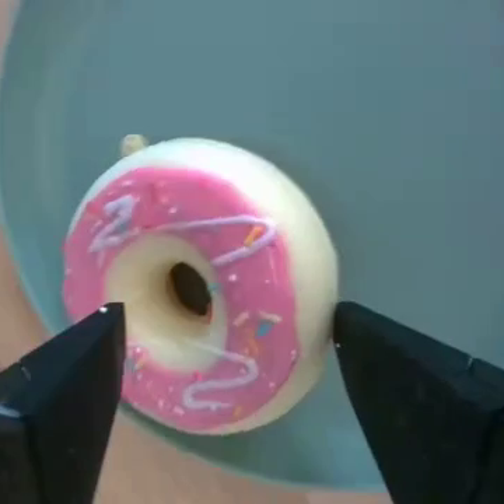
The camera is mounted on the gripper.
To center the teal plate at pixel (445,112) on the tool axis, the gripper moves 5.3 centimetres right and 4.9 centimetres up.
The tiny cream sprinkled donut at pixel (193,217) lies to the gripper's left.
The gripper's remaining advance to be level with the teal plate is 2.4 centimetres.
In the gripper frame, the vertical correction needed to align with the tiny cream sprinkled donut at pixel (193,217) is 2.7 centimetres up.
